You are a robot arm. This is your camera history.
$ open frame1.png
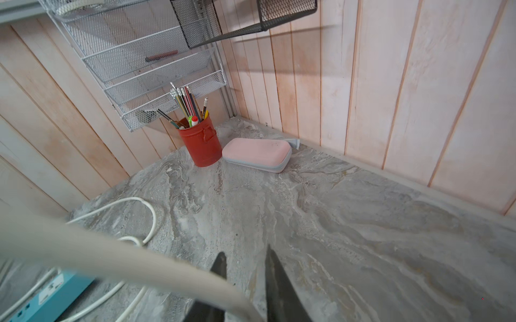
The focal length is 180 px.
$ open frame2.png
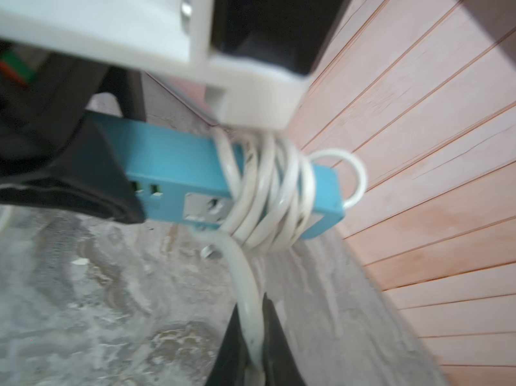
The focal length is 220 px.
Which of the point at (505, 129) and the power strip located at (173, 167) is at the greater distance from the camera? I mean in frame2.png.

point at (505, 129)

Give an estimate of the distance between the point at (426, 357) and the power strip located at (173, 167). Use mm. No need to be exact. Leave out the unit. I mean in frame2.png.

582

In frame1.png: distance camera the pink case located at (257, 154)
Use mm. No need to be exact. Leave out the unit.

416

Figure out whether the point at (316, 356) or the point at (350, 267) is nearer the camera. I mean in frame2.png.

point at (316, 356)

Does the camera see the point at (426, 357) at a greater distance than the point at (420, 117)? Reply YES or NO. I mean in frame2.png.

YES

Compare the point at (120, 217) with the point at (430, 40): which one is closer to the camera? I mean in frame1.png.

point at (430, 40)

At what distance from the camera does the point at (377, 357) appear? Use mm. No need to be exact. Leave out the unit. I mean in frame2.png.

364

